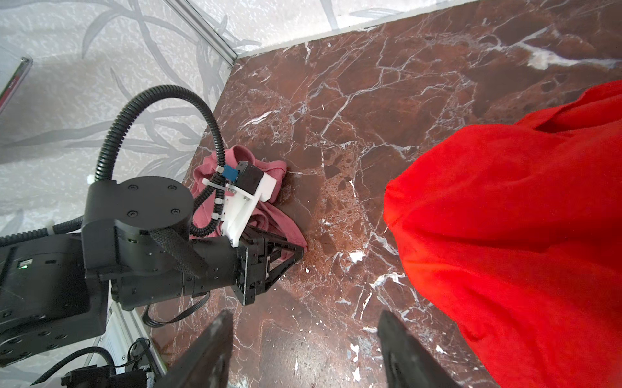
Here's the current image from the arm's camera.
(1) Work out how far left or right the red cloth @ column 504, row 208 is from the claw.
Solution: Right: 15.0 cm
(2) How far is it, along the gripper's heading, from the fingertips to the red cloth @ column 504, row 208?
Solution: 7.6 cm
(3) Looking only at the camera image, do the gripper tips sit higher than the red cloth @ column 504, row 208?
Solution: No
